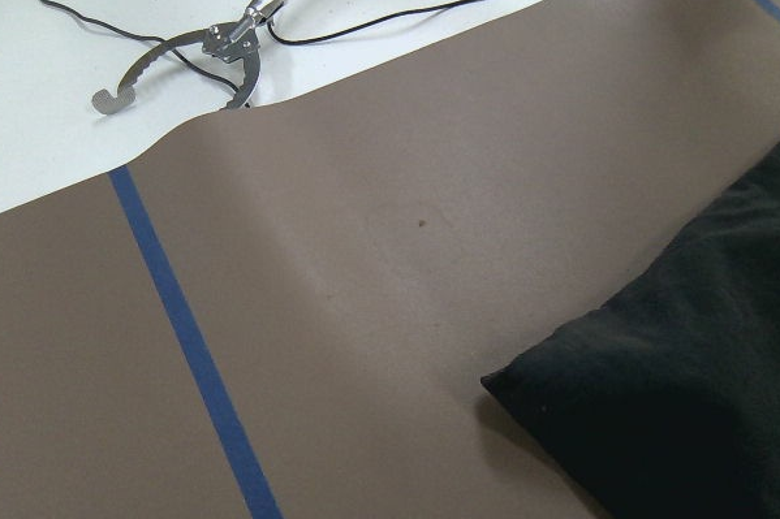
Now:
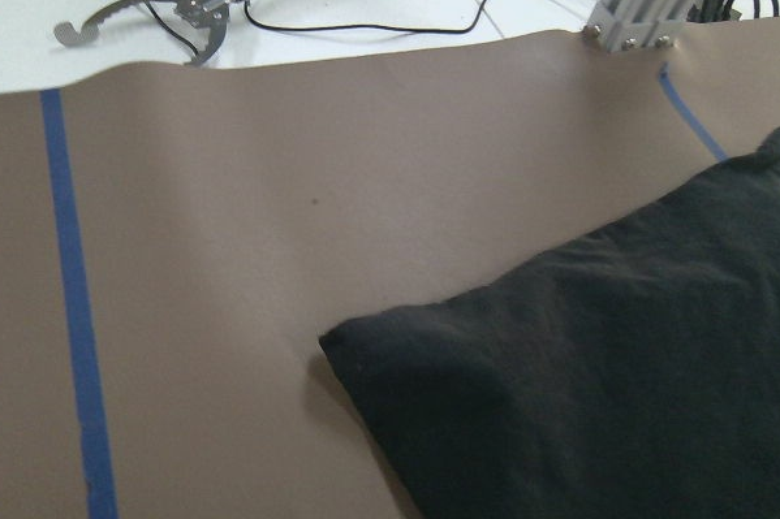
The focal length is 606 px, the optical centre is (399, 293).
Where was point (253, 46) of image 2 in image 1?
[288, 66]
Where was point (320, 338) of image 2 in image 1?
[485, 380]
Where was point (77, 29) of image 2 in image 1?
[113, 94]
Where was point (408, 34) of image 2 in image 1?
[440, 12]
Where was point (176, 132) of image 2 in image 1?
[257, 183]
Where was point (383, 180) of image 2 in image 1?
[487, 181]
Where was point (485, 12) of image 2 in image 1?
out of view
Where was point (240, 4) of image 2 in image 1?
[264, 26]
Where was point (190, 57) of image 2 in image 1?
[232, 96]
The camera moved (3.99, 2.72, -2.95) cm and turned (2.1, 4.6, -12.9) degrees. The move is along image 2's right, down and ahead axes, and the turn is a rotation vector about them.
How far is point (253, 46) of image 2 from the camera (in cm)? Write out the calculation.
Same point in image 1: (288, 66)
Lens distortion: small
With the camera's turn undone = (288, 66) rotated by (-2.1, -4.6, 12.9) degrees = (291, 63)
Parallax in x = 291 - 253 = 38 px
Pixels from centre = 291 - 399 = -108 px
Depth = (focal length * move right - pixels from centre * move ahead) / parallax = (606 * 3.99 - (-108) * (-2.95)) / 38 = (2417.94 - 318.6) / 38 = 2099.34 / 38 = 55.2 cm
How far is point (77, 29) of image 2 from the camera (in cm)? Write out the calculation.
Same point in image 1: (113, 94)
Lens distortion: small
With the camera's turn undone = (113, 94) rotated by (-2.1, -4.6, 12.9) degrees = (107, 45)
Parallax in x = 107 - 77 = 30 px
Pixels from centre = 107 - 399 = -292 px
Depth = (focal length * move right - pixels from centre * move ahead) / parallax = (606 * 3.99 - (-292) * (-2.95)) / 30 = (2417.94 - 861.4) / 30 = 1556.54 / 30 = 51.9 cm
